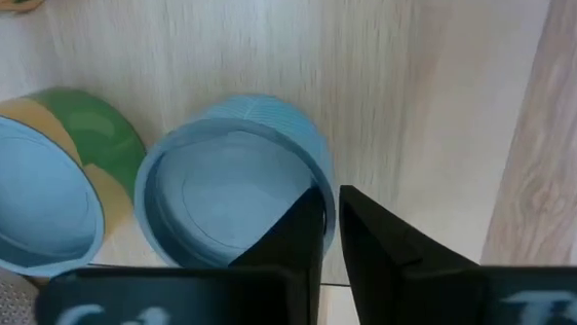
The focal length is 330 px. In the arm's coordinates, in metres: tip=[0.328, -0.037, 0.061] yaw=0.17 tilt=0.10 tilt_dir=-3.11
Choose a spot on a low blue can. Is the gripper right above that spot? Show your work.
Low blue can: at (234, 196)
Going straight down, the gripper lands at: (328, 172)
Offset right in the picture ≈ -0.033 m
Offset up in the picture ≈ -0.002 m
Picture right, in the arm's axes = (cos(yaw), sin(yaw)) = (cos(0.17), sin(0.17)) = (0.986, 0.169)
Picture up, in the arm's axes = (-sin(yaw), cos(yaw)) = (-0.169, 0.986)
Move = offset right × picture right + offset up × picture up = -0.033 × (0.986, 0.169) + (-0.002) × (-0.169, 0.986) = (-0.032, -0.008) m
Goal = tip + move = (0.328, -0.037) + (-0.032, -0.008) = (0.296, -0.045) m
Distance to move = √((-0.032)² + (-0.008)²) = 0.033 m
Lined up (within 0.02 m)? 0.033 ≥ 0.02, so no
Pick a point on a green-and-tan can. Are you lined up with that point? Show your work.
Green-and-tan can: at (41, 186)
Going straight down, the gripper lands at: (328, 172)
Offset right in the picture ≈ -0.101 m
Offset up in the picture ≈ 0.001 m
Picture right, in the arm's axes = (cos(yaw), sin(yaw)) = (cos(0.17), sin(0.17)) = (0.986, 0.169)
Picture up, in the arm's axes = (-sin(yaw), cos(yaw)) = (-0.169, 0.986)
Move = offset right × picture right + offset up × picture up = -0.101 × (0.986, 0.169) + 0.001 × (-0.169, 0.986) = (-0.100, -0.016) m
Goal = tip + move = (0.328, -0.037) + (-0.100, -0.016) = (0.228, -0.053) m
Distance to move = √((-0.100)² + (-0.016)²) = 0.101 m
Lined up (within 0.02 m)? 0.101 ≥ 0.02, so no
